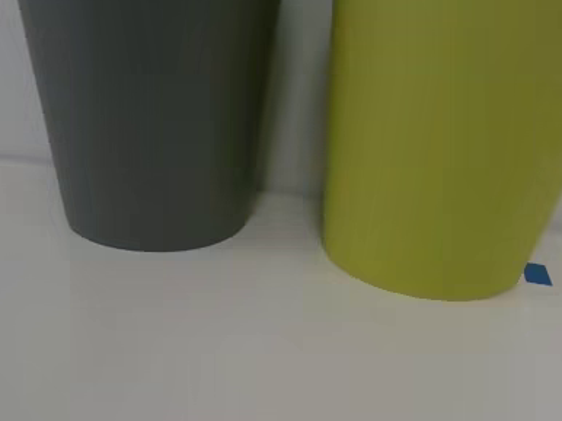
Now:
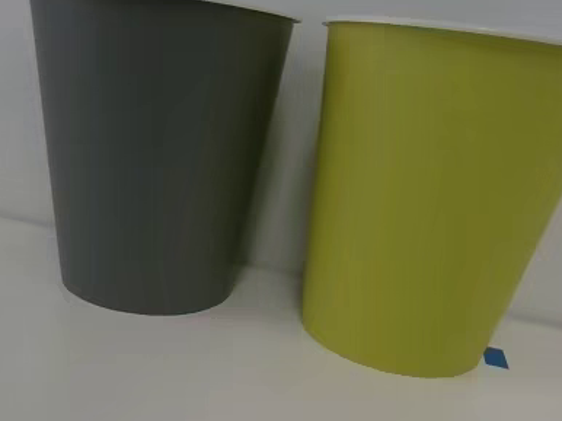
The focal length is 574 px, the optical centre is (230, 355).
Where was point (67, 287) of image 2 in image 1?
[73, 229]
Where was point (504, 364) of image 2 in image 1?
[547, 281]
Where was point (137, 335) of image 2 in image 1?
[148, 276]
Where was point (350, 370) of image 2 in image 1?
[377, 299]
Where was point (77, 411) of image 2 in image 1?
[88, 364]
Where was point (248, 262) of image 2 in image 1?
[263, 187]
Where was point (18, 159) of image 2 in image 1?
[10, 93]
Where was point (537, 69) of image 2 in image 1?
out of view
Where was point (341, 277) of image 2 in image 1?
[364, 197]
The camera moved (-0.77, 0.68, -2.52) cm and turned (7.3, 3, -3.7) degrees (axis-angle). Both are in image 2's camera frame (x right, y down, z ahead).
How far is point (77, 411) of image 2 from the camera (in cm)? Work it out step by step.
Match in image 1: (88, 364)
Lens distortion: small
With the camera's turn undone = (88, 364) rotated by (-7.3, -3, 3.7) degrees = (51, 428)
Disparity in x = 51 - 77 = -26 px
Pixels from centre = 51 - 230 = -179 px
Depth = (focal length · move right - pixels from centre · move ahead) / disparity = (574 · (-0.77) - (-179) · (-2.52)) / (-26) = (-441.98 - 451.08) / (-26) = -893.06 / (-26) = 34.3 cm
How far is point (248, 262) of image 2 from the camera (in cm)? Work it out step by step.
Match in image 1: (263, 187)
Lens distortion: small
With the camera's turn undone = (263, 187) rotated by (-7.3, -3, 3.7) degrees = (241, 266)
Disparity in x = 241 - 248 = -7 px, too small to triangulate
Depth ≈ 61.0 cm
